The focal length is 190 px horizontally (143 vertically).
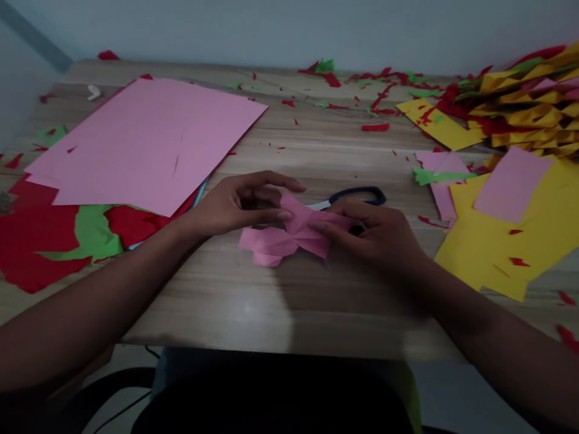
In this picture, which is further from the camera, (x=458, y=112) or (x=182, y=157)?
(x=458, y=112)

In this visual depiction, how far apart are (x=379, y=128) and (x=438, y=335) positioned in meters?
0.383

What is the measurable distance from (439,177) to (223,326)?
1.259 ft

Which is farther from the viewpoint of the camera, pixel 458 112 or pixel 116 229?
pixel 458 112

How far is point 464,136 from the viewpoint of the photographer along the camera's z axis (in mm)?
320

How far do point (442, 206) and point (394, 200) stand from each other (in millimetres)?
66

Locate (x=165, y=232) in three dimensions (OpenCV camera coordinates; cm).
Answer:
(-12.5, 2.0, 18.3)

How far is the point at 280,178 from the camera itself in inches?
7.04

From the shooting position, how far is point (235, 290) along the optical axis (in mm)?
220

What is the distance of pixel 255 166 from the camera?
0.283 m

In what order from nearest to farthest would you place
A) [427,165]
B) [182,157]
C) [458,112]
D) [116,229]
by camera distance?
1. [116,229]
2. [182,157]
3. [427,165]
4. [458,112]

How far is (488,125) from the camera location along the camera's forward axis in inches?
12.67

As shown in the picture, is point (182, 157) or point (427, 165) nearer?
point (182, 157)

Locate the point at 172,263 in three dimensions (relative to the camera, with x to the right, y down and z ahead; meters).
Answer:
(-0.129, 0.068, 0.202)

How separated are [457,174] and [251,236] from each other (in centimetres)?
31.9

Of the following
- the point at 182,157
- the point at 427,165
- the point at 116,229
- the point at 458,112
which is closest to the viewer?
the point at 116,229

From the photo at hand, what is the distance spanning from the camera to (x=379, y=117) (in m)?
0.326

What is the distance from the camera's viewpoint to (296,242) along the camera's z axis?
20.8cm

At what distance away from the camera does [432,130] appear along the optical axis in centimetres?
32.0

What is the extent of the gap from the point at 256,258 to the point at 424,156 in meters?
0.325

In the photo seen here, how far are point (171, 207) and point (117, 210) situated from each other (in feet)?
0.231

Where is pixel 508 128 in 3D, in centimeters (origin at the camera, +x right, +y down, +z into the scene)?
(33.7, -18.1, 30.7)

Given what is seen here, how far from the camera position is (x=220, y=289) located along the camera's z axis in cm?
21.8
